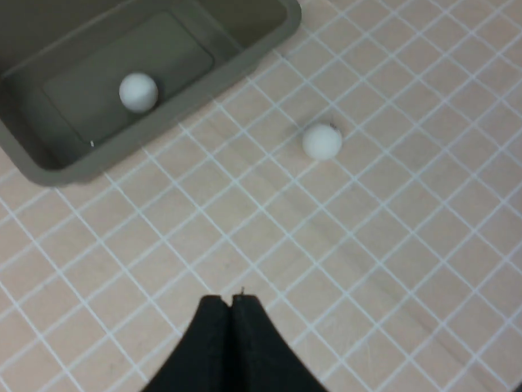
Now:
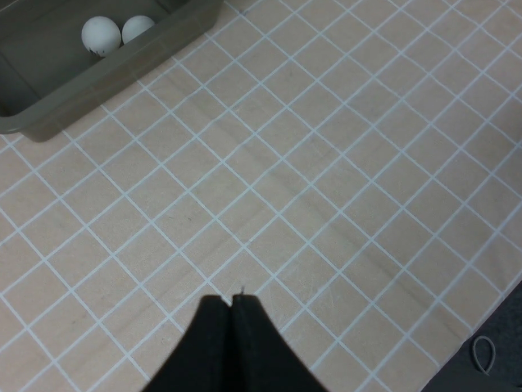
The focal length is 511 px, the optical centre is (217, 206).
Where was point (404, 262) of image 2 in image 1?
[442, 317]
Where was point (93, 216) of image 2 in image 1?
[133, 259]
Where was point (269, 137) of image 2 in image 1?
[308, 183]
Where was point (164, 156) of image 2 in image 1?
[203, 201]
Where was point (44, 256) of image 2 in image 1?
[84, 298]
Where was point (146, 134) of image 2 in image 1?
[185, 178]
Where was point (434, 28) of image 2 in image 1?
[478, 75]
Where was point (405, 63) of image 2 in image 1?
[447, 110]
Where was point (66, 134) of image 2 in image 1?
[107, 177]
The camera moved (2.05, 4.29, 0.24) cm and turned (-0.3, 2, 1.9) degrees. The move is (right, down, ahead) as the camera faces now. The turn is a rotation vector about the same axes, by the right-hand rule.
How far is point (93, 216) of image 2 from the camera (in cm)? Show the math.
In image 1: (133, 259)
Lens distortion: small
With the camera's turn undone = (133, 259) rotated by (0.3, -2, -1.9) degrees = (116, 260)
Shift in y = 260 - 216 = 44 px
Pixels from centre = 260 - 206 = 54 px
Depth = (focal length * move down - pixels from centre * move ahead) / shift = (511 * 4.29 - 54 * 0.24) / 44 = (2192.19 - 12.96) / 44 = 2179.23 / 44 = 49.5 cm
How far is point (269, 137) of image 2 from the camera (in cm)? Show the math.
In image 1: (308, 183)
Lens distortion: small
With the camera's turn undone = (308, 183) rotated by (0.3, -2, -1.9) degrees = (289, 178)
Shift in y = 178 - 137 = 41 px
Pixels from centre = 178 - 206 = -28 px
Depth = (focal length * move down - pixels from centre * move ahead) / shift = (511 * 4.29 - (-28) * 0.24) / 41 = (2192.19 - (-6.72)) / 41 = 2198.91 / 41 = 53.6 cm
